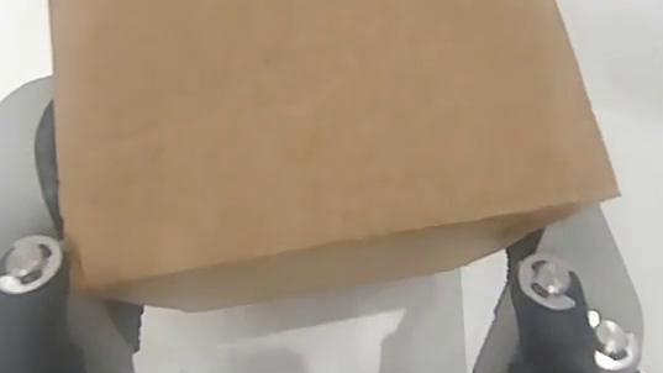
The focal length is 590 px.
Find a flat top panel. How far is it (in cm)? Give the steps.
Pixel: (299, 31)
Edge pixels: (55, 75), (560, 17)
Apparent size = √((560 − 55)² + (75 − 17)²) = 508 px
Physical size ≈ 7.8 cm
Distance = focal length × physical size / apparent size = 590 × 7.8 / 508 = 9.1 cm
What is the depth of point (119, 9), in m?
0.091
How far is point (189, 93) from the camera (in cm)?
8.7
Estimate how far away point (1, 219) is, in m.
0.090
